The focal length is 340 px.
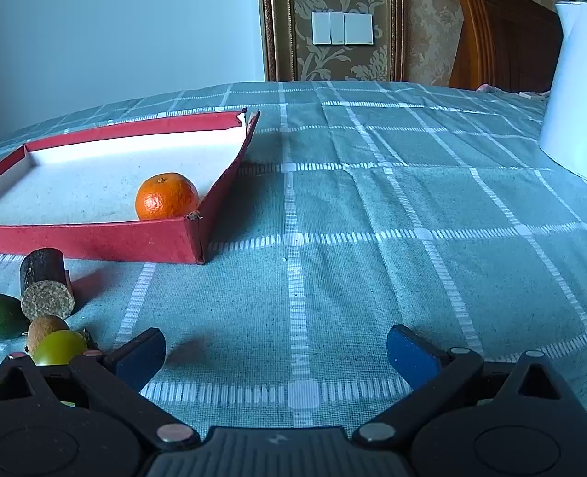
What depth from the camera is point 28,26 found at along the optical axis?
0.55m

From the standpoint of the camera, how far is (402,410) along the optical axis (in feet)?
0.20

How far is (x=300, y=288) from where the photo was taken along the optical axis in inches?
7.29

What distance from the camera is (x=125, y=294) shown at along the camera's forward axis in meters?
0.18

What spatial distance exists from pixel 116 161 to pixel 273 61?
0.59 meters

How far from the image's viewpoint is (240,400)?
13.4 cm

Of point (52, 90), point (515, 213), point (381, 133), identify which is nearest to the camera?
point (515, 213)

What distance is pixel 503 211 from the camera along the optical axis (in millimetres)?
248

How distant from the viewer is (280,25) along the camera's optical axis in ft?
2.38

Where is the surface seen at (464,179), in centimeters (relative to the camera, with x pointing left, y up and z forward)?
(-16.0, 5.5, 29.0)

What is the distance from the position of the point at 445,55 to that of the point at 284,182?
40.40 inches

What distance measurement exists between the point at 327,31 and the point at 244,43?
0.22 metres

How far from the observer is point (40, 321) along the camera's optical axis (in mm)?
139

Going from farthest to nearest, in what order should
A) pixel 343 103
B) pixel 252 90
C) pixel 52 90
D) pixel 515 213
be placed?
1. pixel 52 90
2. pixel 252 90
3. pixel 343 103
4. pixel 515 213

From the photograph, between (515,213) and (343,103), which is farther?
(343,103)

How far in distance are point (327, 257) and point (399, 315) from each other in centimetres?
5.8

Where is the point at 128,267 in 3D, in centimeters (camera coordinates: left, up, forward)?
(10.6, -1.8, 20.4)

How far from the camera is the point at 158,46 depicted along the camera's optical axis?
0.73 m

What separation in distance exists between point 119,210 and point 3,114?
2.688 ft

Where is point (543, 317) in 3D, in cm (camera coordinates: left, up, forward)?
(-14.9, -4.5, 16.0)

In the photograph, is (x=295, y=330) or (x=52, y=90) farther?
(x=52, y=90)

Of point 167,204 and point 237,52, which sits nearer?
point 167,204

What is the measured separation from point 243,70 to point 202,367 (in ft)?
2.82
